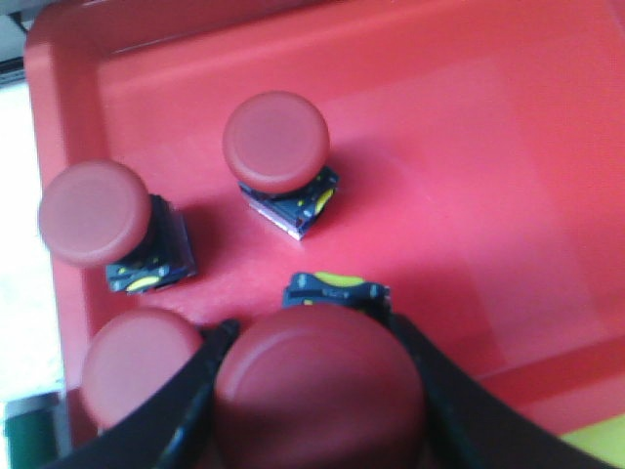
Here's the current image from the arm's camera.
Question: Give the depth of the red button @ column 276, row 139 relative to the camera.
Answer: 6.7 inches.

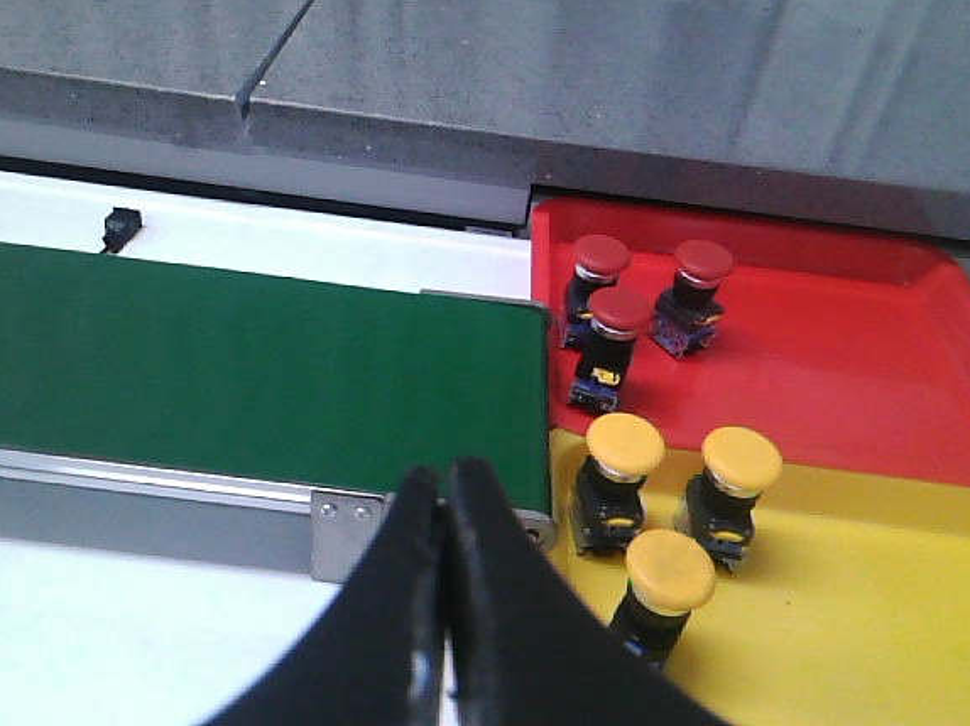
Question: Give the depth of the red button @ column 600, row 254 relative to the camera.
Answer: 20.9 inches.

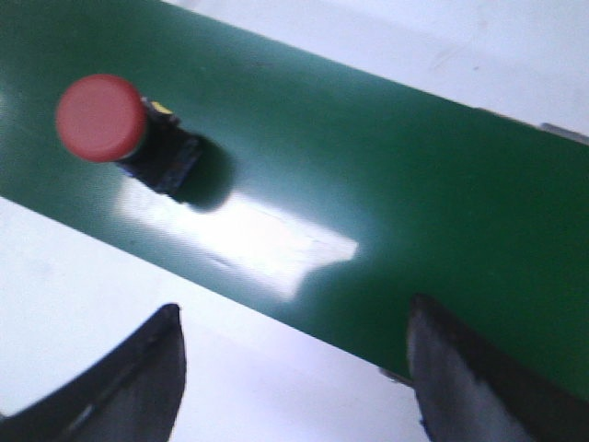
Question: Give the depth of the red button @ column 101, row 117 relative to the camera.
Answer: 6.8 inches.

